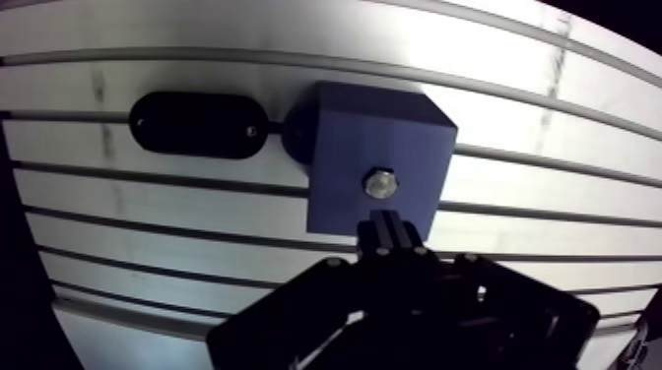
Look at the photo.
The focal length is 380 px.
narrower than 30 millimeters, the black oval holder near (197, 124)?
nope
